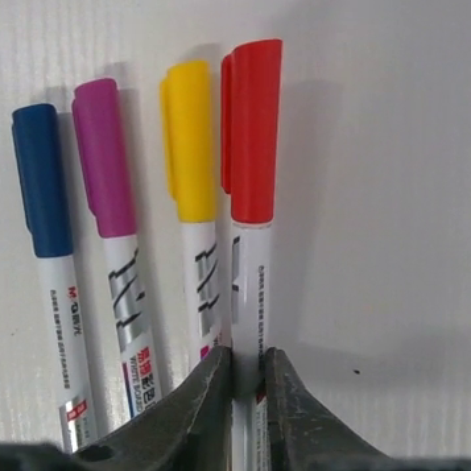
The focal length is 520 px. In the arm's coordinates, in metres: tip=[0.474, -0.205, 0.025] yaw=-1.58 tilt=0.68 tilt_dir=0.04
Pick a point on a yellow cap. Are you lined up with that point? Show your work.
Yellow cap: at (186, 95)
Spot straight below the gripper: (277, 352)
Offset right in the image ≈ -0.023 m
Offset up in the image ≈ 0.074 m
Image right, in the arm's axes = (cos(yaw), sin(yaw)) = (cos(-1.58), sin(-1.58)) = (-0.009, -1.000)
Image up, in the arm's axes = (-sin(yaw), cos(yaw)) = (1.000, -0.009)
Move = offset right * image right + offset up * image up = -0.023 * (-0.009, -1.000) + 0.074 * (1.000, -0.009) = (0.074, 0.022) m
New position = tip + move = (0.474, -0.205) + (0.074, 0.022) = (0.548, -0.183) m
Distance to move = sqrt(0.074^2 + 0.022^2) = 0.077 m
Lined up (within 0.02 m)? 0.077 >= 0.02, so no
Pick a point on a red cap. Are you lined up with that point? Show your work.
Red cap: at (251, 69)
Spot straight below the gripper: (277, 352)
Offset right in the image ≈ -0.003 m
Offset up in the image ≈ 0.072 m
Image right, in the arm's axes = (cos(yaw), sin(yaw)) = (cos(-1.58), sin(-1.58)) = (-0.009, -1.000)
Image up, in the arm's axes = (-sin(yaw), cos(yaw)) = (1.000, -0.009)
Move = offset right * image right + offset up * image up = -0.003 * (-0.009, -1.000) + 0.072 * (1.000, -0.009) = (0.072, 0.002) m
New position = tip + move = (0.474, -0.205) + (0.072, 0.002) = (0.546, -0.203) m
Distance to move = sqrt(0.072^2 + 0.002^2) = 0.072 m
Lined up (within 0.02 m)? 0.072 >= 0.02, so no
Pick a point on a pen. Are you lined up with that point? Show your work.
Pen: at (33, 122)
Spot straight below the gripper: (277, 352)
Offset right in the image ≈ -0.066 m
Offset up in the image ≈ 0.067 m
Image right, in the arm's axes = (cos(yaw), sin(yaw)) = (cos(-1.58), sin(-1.58)) = (-0.009, -1.000)
Image up, in the arm's axes = (-sin(yaw), cos(yaw)) = (1.000, -0.009)
Move = offset right * image right + offset up * image up = -0.066 * (-0.009, -1.000) + 0.067 * (1.000, -0.009) = (0.068, 0.065) m
New position = tip + move = (0.474, -0.205) + (0.068, 0.065) = (0.542, -0.140) m
Distance to move = sqrt(0.068^2 + 0.065^2) = 0.094 m
Lined up (within 0.02 m)? 0.094 >= 0.02, so no
